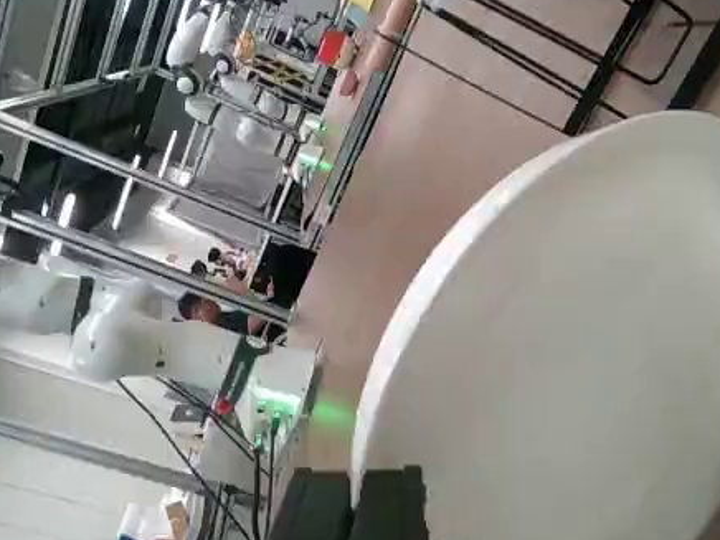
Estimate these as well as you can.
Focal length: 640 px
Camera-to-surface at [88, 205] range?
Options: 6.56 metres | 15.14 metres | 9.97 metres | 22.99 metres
6.56 metres
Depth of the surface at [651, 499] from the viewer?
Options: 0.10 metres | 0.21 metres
0.21 metres
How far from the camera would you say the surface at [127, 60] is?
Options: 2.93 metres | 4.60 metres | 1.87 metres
4.60 metres
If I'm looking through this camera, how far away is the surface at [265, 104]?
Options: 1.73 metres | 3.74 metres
3.74 metres
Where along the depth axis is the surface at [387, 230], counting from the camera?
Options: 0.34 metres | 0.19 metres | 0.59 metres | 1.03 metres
1.03 metres
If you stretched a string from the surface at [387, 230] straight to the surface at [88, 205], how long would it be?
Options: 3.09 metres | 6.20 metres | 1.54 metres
6.20 metres
